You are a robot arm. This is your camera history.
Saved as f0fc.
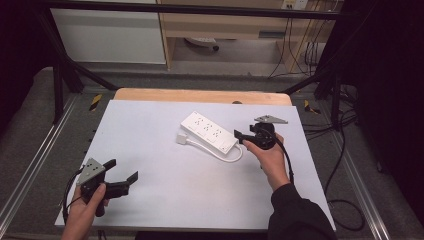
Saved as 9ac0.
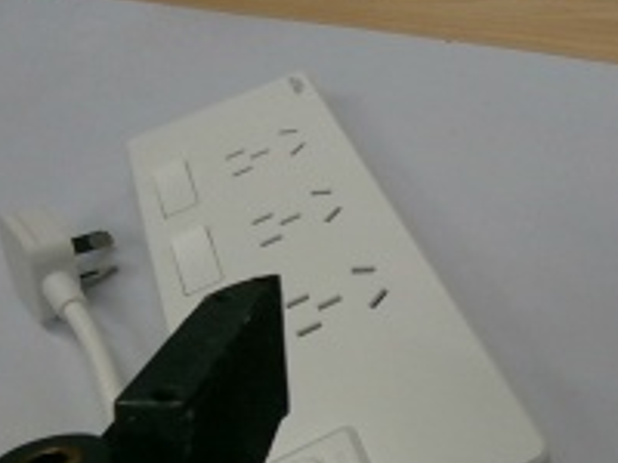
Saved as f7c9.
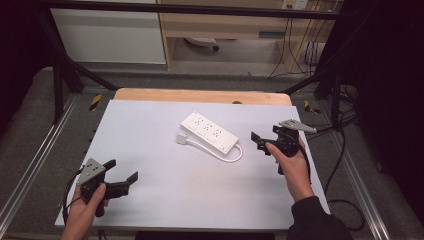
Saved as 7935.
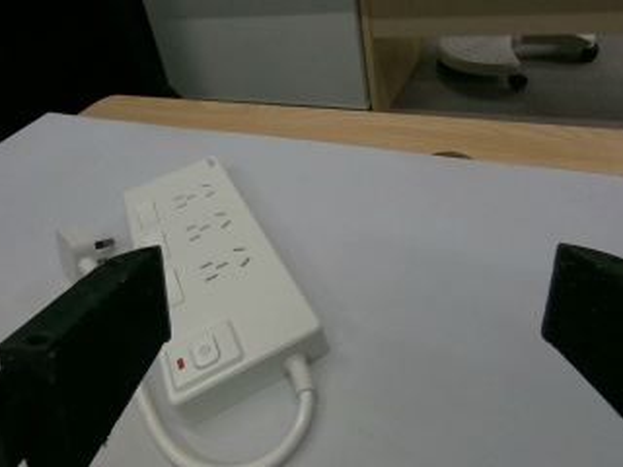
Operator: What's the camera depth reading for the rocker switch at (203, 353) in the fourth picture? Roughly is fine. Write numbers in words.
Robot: Two hundred twenty-one millimetres
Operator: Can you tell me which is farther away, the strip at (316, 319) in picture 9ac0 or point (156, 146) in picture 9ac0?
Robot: Point (156, 146) in picture 9ac0
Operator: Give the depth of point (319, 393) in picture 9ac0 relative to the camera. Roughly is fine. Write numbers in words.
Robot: One hundred eighty-eight millimetres
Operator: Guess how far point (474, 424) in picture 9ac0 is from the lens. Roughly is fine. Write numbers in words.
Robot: One hundred sixty-six millimetres
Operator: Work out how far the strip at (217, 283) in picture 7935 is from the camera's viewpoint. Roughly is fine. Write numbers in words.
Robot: Two hundred fifty-nine millimetres
